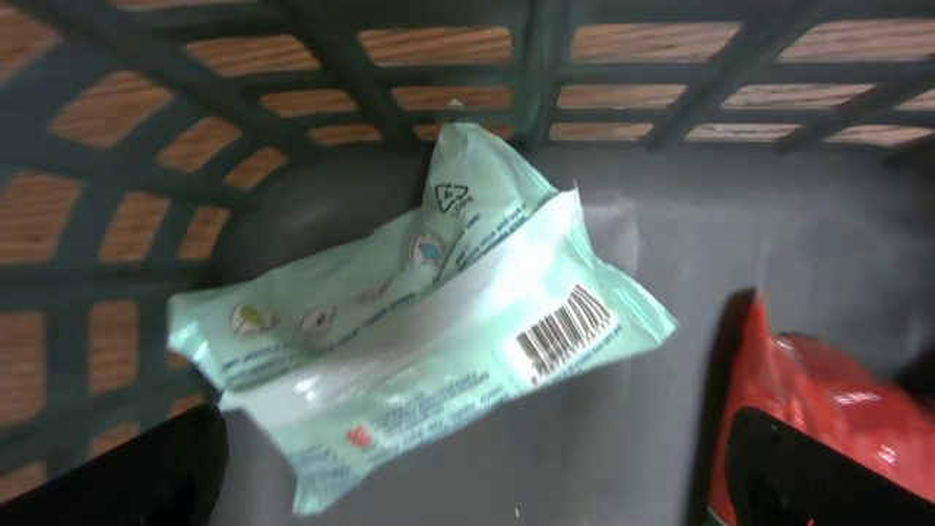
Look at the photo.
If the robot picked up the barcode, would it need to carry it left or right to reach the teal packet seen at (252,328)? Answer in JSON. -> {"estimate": "left"}
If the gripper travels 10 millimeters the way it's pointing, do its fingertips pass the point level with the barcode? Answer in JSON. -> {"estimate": false}
